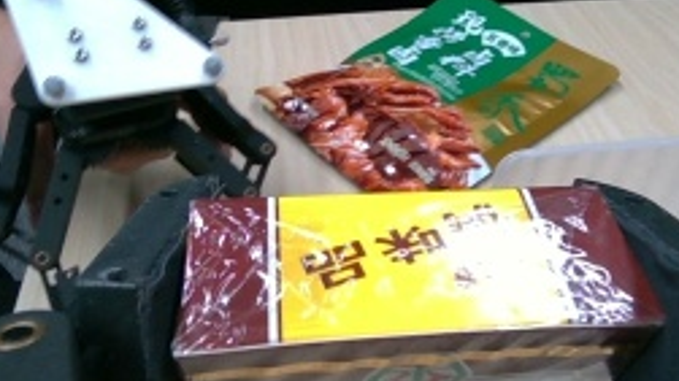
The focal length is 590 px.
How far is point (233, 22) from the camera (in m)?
0.508
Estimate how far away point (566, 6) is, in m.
0.538
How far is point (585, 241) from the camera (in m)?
0.080
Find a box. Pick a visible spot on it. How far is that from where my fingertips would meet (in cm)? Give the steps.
Where the fingertips would meet: pixel (381, 207), depth: about 11.2 cm
Box: pixel (412, 328), depth: about 6.9 cm
Forward = object depth - fingertip depth = 6.9 - 11.2 = -4.3 cm
Right of the fingertips: about 0.0 cm
Down from the fingertips: about 1.2 cm
Distance = sqrt(forward^2 + right^2 + down^2) = sqrt((-4.3)^2 + 0.0^2 + 1.2^2) = 4.5 cm
